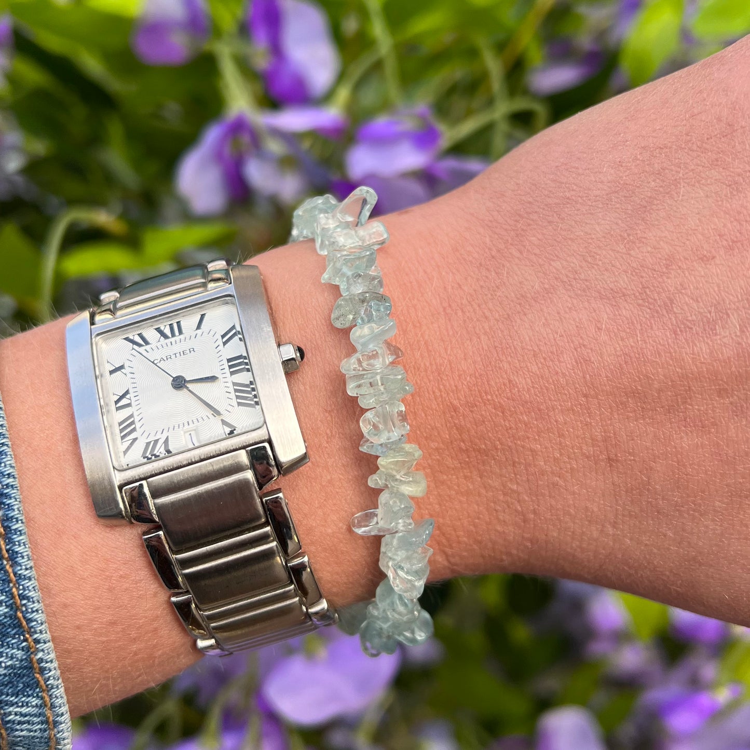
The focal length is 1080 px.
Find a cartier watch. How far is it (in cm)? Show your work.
Location: (200, 447)
Edges: (148, 279), (256, 645)
Apparent span = sqrt((256 - 148)**2 + (645 - 279)**2) = 382 px
Physical span ~ 5.2 cm
Depth = focal length * physical span / apparent span = 1080 * 5.2 / 382 = 14.7 cm
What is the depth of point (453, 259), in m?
0.160
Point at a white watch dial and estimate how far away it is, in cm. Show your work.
Location: (175, 383)
Edges: (106, 430), (243, 338)
Apparent span = sqrt((243 - 106)**2 + (430 - 338)**2) = 165 px
Physical span ~ 2.3 cm
Depth = focal length * physical span / apparent span = 1080 * 2.3 / 165 = 15.1 cm
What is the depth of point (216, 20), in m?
0.197
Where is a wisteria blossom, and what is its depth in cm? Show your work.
Location: (254, 159)
Edges: (177, 187), (345, 124)
Apparent span = sqrt((345 - 177)**2 + (187 - 124)**2) = 179 px
Physical span ~ 3.2 cm
Depth = focal length * physical span / apparent span = 1080 * 3.2 / 179 = 19.3 cm
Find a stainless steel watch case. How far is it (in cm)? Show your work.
Location: (262, 372)
Edges: (78, 431), (289, 355)
Apparent span = sqrt((289 - 78)**2 + (431 - 355)**2) = 224 px
Physical span ~ 3.1 cm
Depth = focal length * physical span / apparent span = 1080 * 3.1 / 224 = 14.9 cm
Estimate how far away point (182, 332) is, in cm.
15.1
